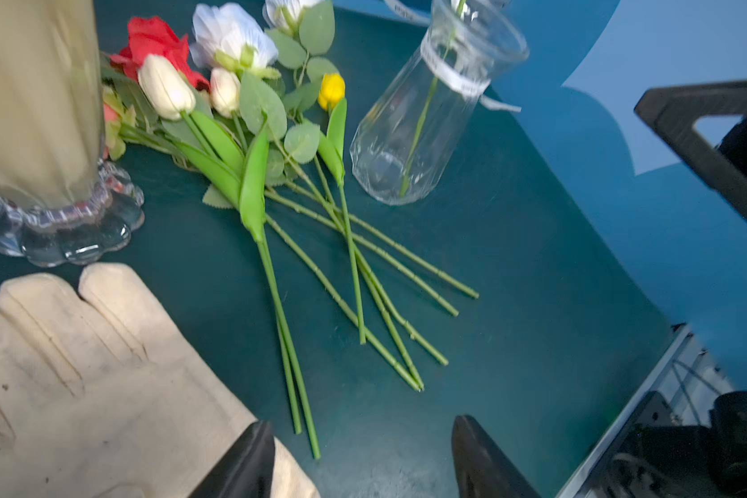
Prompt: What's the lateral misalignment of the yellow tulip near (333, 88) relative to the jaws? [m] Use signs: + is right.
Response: -0.039

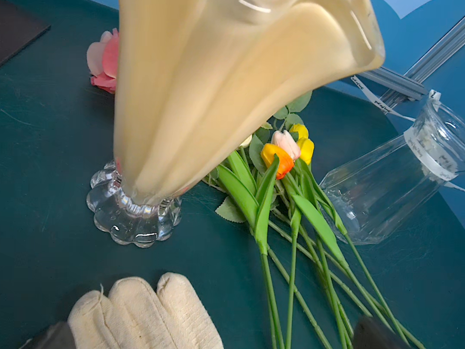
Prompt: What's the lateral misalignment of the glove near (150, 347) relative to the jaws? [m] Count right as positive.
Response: -0.047

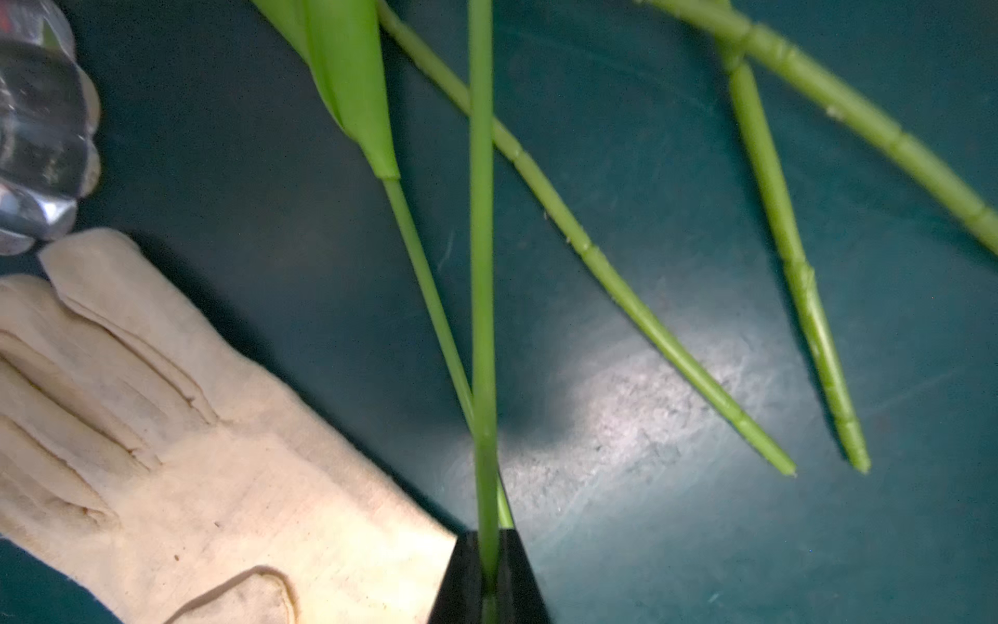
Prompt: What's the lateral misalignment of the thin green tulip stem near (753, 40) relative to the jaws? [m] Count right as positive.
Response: 0.073

